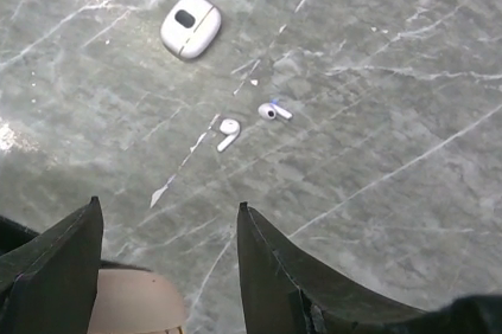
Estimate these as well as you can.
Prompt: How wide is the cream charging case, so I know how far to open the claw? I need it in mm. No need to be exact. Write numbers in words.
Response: forty-five millimetres

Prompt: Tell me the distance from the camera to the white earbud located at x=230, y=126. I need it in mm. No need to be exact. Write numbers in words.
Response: four hundred twenty-eight millimetres

